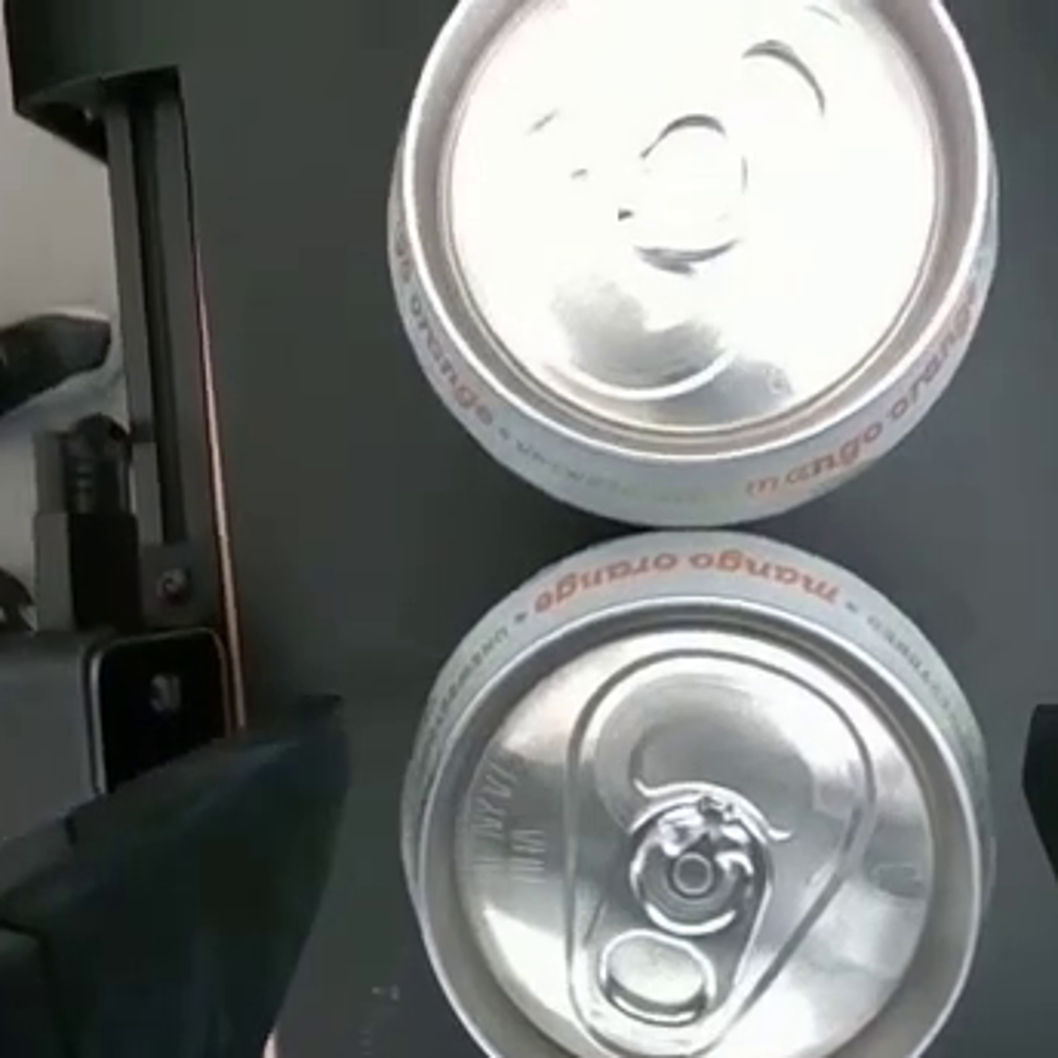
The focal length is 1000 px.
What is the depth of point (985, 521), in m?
0.213
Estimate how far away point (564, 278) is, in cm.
9.2
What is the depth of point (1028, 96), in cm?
21.0
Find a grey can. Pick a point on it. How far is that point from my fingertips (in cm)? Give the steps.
Where the fingertips would meet: at (693, 728), depth ≈ 10.9 cm
Grey can: at (699, 785), depth ≈ 9.5 cm
Forward = object depth - fingertip depth = 9.5 - 10.9 = -1.4 cm
Right of the fingertips ≈ -0.1 cm
Down from the fingertips ≈ 0.3 cm
Total distance = √(forward² + right² + down²) = √((-1.4)² + (-0.1)² + 0.3²) = 1.4 cm
